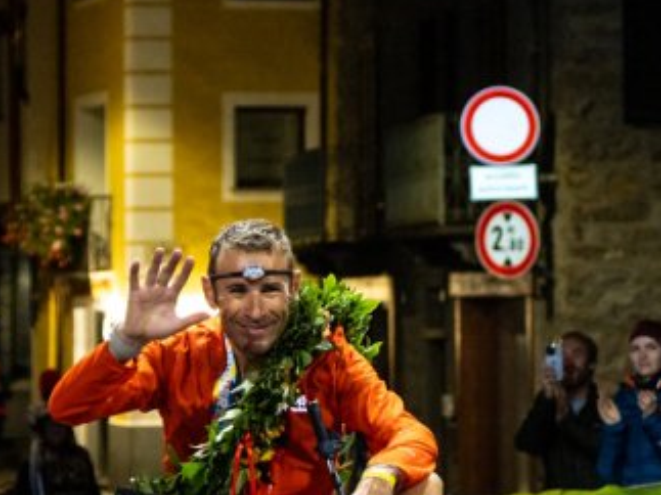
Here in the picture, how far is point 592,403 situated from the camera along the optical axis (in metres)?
13.9

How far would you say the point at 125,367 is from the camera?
6.96 m

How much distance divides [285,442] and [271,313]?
392 mm

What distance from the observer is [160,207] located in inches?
1486

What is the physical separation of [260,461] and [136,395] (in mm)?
395

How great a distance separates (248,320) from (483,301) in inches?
827

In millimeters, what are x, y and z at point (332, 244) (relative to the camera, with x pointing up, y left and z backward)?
(39, -26, -32631)

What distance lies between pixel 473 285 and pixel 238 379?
20214mm

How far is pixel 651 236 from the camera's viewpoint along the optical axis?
82.2ft

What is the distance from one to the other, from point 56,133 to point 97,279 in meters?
3.26

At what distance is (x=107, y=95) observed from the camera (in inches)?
1523

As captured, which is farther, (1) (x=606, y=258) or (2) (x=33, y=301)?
(2) (x=33, y=301)

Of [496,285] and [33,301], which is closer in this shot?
[496,285]

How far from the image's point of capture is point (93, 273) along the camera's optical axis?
39033 mm

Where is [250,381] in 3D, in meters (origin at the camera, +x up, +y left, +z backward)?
(-0.37, 0.22, -7.10)

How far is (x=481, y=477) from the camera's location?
91.1 ft

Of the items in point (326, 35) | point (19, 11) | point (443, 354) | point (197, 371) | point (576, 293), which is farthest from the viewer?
point (19, 11)

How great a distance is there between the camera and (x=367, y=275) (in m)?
32.2

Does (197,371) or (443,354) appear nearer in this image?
(197,371)

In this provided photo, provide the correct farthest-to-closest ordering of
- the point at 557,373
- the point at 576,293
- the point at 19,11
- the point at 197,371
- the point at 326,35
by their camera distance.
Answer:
the point at 19,11
the point at 326,35
the point at 576,293
the point at 557,373
the point at 197,371

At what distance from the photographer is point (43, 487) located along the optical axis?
16.4 metres

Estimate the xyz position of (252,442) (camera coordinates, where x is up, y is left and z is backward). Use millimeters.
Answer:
(-546, 217, -7109)

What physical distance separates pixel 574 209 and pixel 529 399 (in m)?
2.28
